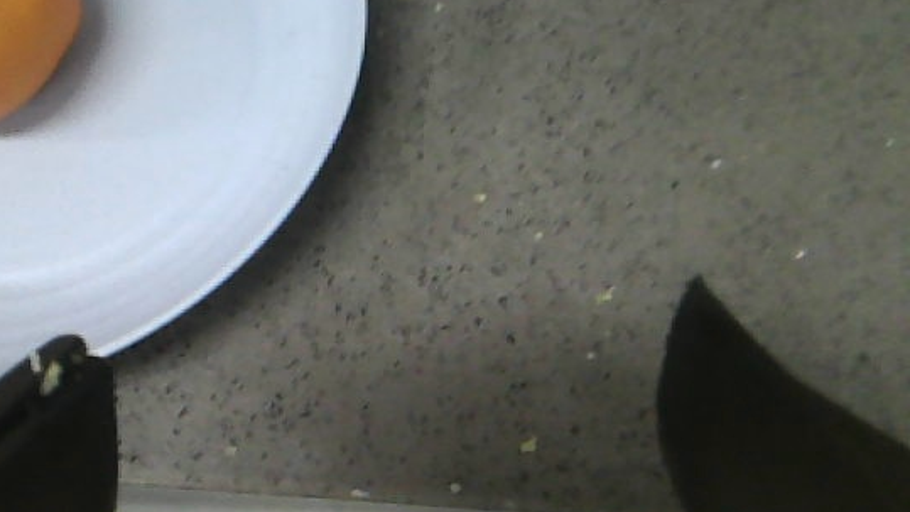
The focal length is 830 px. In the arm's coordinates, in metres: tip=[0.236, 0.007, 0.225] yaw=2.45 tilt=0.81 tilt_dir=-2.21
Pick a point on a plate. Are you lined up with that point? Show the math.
Plate: pixel (86, 215)
Going straight down, the gripper lands at: (410, 473)
Gap right in the image ≈ -0.095 m
Gap up in the image ≈ 0.075 m
Image right, in the arm's axes = (cos(yaw), sin(yaw)) = (cos(2.45), sin(2.45)) = (-0.770, 0.638)
Image up, in the arm's axes = (-sin(yaw), cos(yaw)) = (-0.638, -0.770)
Move = gap right × image right + gap up × image up = -0.095 × (-0.770, 0.638) + 0.075 × (-0.638, -0.770) = (0.025, -0.118) m
Goal = tip + move = (0.236, 0.007) + (0.025, -0.118) = (0.261, -0.111) m
Distance to move = √(0.025² + (-0.118)²) = 0.121 m
Lined up (within 0.02 m)? 0.121 ≥ 0.02, so no
